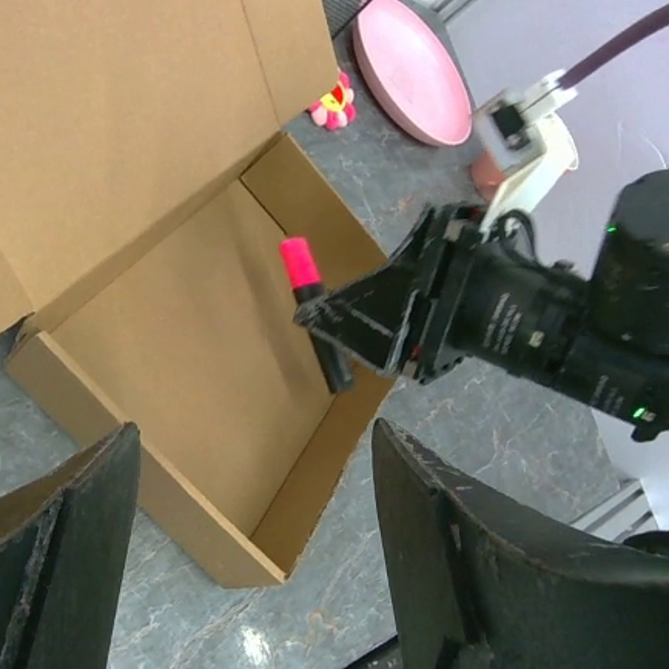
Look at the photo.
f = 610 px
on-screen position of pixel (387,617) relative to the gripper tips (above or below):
Below.
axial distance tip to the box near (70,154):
7 inches.
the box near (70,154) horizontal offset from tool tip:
Left 4 inches.
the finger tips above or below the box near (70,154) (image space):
Below.
